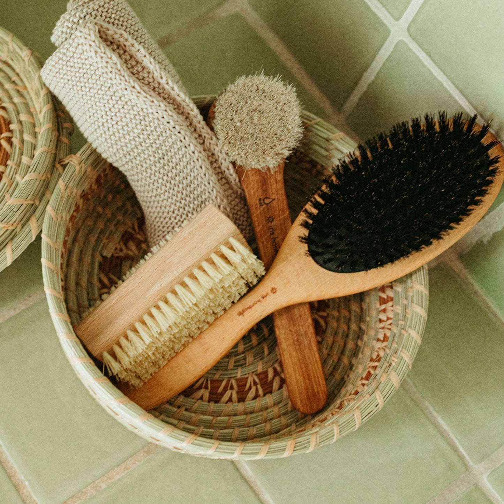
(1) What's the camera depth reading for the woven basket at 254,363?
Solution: 0.360 m
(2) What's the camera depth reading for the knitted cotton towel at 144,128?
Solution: 0.310 m
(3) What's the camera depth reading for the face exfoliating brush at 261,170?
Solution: 0.327 m
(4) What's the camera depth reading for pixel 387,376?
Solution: 0.312 m
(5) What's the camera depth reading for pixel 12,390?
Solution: 0.371 m
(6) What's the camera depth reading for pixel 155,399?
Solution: 0.316 m
